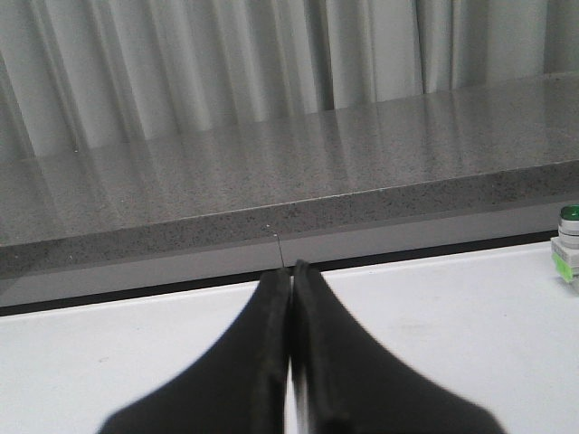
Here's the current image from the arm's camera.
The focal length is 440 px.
[request] I'm trying to tell which is farther from the camera, the spot at 104,248 or the spot at 402,100.
[reply] the spot at 402,100
[request] Find the distance between the spot at 151,56 and the camera. Say it as you would aloud.
[reply] one hundred nine centimetres
[request] How far does the spot at 441,277 lie from the point of view of this shot? Say it as you would aloud.
[reply] forty-nine centimetres
[request] Tell me how far it is between the spot at 151,56 and the spot at 441,277. Say it as you would aloud.
[reply] ninety centimetres
[request] Can you tell how far the spot at 4,105 is from the camera? Say it as you would aloud.
[reply] one hundred thirteen centimetres
[request] For this image, determine the depth of the spot at 395,61. Say it as you would aloud.
[reply] one hundred seven centimetres
[request] What distance is the spot at 173,98 from the camera at? Say it as you would aloud.
[reply] one hundred fourteen centimetres
